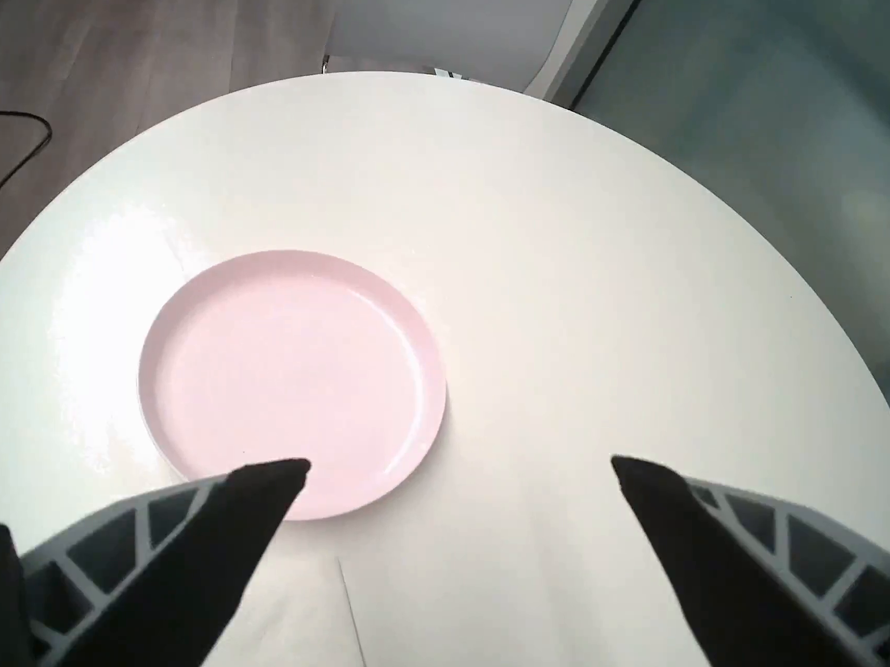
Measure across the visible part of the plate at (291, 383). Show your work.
Real size ≈ 19.2 cm
Edge pixels: (153, 322), (435, 438)
Size in the image = √((435 - 153)² + (438 - 322)²) = 305 px
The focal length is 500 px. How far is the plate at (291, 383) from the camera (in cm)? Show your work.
Distance from the camera = focal length · real size / size in the image = 500 · 19.2 / 305 = 31.5 cm
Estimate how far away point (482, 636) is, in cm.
27.9
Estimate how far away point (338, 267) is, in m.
0.37
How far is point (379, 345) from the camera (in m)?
0.36
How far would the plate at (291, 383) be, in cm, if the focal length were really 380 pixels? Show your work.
Distance from the camera = focal length · real size / size in the image = 380 · 19.2 / 305 = 23.9 cm
